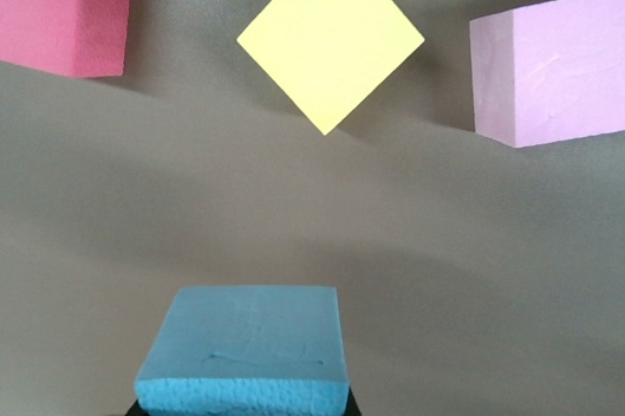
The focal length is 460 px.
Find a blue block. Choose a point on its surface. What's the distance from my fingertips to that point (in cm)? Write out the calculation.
Where the fingertips would meet: at (250, 409), depth ≈ 16.4 cm
Blue block: at (242, 382), depth ≈ 12.1 cm
Ahead = object depth - fingertip depth = 12.1 - 16.4 = -4.3 cm
Right of the fingertips ≈ 0.1 cm
Down from the fingertips ≈ -2.4 cm
Distance = √(ahead² + right² + down²) = √((-4.3)² + 0.1² + (-2.4)²) = 4.9 cm
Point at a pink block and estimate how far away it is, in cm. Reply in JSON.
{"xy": [45, 10], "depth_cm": 21.4}
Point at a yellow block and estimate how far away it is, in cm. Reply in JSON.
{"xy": [331, 36], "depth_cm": 20.4}
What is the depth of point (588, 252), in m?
0.291
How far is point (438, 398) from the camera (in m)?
0.339
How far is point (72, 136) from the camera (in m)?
0.294
